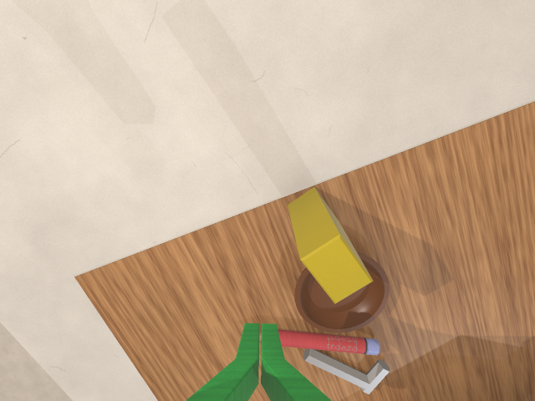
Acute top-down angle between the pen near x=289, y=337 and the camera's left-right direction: 8 deg
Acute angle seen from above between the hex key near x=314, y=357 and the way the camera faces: 55 deg
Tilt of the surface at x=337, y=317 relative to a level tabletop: 43 deg
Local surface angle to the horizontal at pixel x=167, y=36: 0 deg
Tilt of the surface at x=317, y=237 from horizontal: 90 deg
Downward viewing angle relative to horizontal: 71 deg
